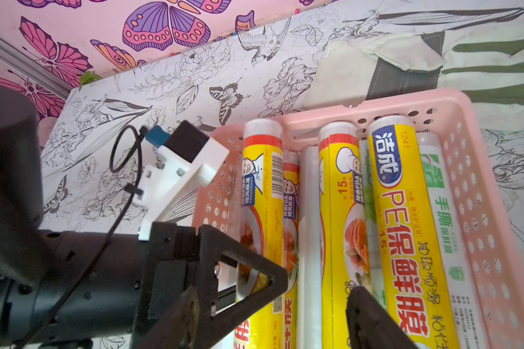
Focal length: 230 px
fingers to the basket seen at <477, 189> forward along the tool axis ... 9 cm
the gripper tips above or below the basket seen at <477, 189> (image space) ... below
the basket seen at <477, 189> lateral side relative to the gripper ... right
